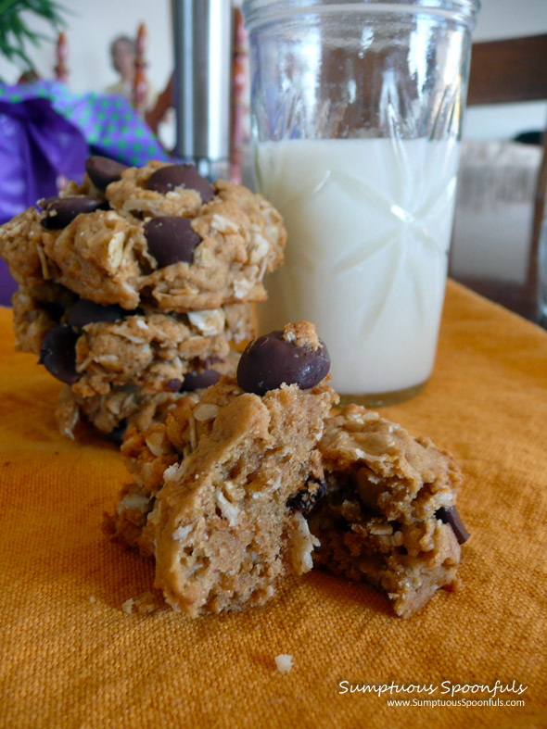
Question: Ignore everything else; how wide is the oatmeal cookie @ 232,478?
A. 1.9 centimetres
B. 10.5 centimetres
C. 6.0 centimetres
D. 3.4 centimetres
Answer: D

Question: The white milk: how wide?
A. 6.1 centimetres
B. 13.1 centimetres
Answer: A

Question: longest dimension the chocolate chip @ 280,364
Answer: 1.5 centimetres

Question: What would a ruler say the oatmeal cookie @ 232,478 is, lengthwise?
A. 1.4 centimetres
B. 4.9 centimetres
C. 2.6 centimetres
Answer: B

